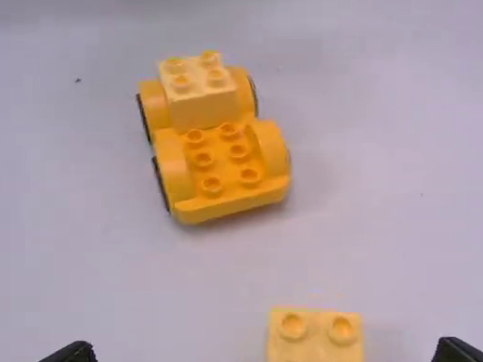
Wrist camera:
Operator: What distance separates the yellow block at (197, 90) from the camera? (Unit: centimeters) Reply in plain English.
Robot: Measured from the camera, the yellow block at (197, 90) is 17.0 cm away.
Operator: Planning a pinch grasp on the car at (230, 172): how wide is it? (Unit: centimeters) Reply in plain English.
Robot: The breadth of the car at (230, 172) is about 5.2 cm.
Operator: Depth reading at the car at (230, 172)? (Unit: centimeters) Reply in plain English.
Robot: The z-distance from the camera to the car at (230, 172) is 16.5 cm.
